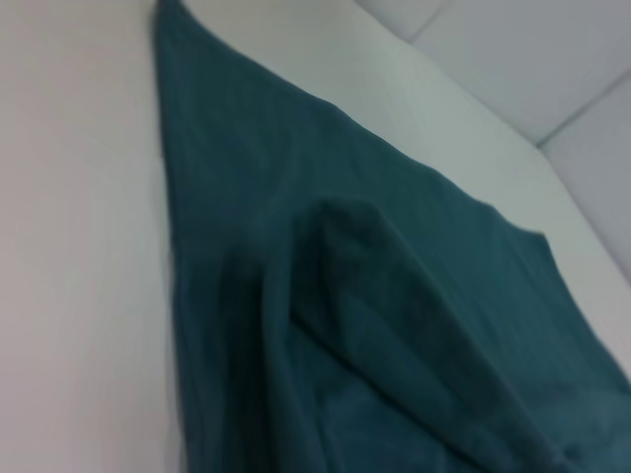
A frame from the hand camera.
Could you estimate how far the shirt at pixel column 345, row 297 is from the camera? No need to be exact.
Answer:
0.33 m
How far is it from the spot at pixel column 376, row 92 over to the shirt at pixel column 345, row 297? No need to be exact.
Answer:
0.40 m
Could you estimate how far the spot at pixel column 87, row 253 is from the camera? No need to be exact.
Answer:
0.26 m
